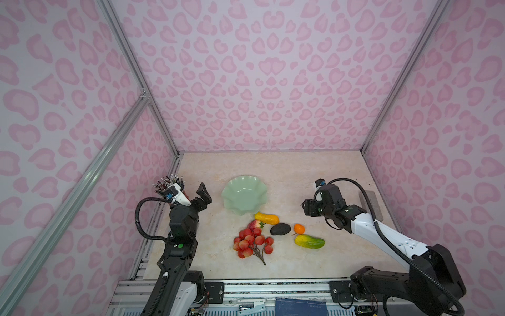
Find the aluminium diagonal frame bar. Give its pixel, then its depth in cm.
(141, 102), 89.3 cm
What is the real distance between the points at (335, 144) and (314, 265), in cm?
73.4
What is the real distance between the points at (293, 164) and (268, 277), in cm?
61.4
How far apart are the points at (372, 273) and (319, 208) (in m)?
0.25
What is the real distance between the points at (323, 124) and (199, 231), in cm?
87.0
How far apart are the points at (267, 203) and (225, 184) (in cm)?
26.1
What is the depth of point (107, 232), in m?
0.73
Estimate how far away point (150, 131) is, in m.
1.01
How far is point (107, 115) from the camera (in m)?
0.73
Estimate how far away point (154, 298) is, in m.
0.46
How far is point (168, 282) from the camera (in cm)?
49.2
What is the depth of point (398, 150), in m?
0.98
